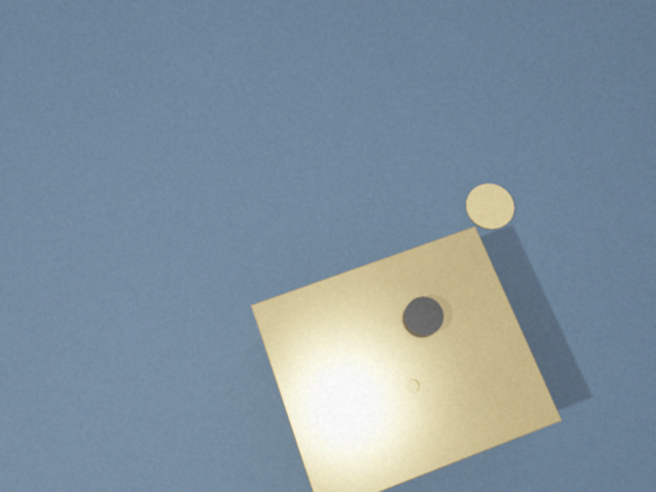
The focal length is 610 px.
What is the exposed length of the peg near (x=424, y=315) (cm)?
around 0.8 cm

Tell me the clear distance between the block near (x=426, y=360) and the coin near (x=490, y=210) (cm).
around 2.0 cm

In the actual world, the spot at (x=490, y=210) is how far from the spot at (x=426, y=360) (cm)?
around 10.5 cm

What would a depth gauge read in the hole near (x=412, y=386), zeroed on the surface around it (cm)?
around 0.4 cm

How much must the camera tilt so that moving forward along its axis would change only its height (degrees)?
around 16 degrees

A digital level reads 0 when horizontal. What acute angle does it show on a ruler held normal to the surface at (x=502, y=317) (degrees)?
around 90 degrees

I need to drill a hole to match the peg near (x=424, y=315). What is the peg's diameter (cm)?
around 1.6 cm

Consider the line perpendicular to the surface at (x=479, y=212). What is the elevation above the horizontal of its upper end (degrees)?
around 90 degrees

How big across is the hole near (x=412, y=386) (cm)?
around 0.6 cm

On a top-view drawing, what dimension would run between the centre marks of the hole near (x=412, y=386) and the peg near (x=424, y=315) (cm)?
around 2.9 cm

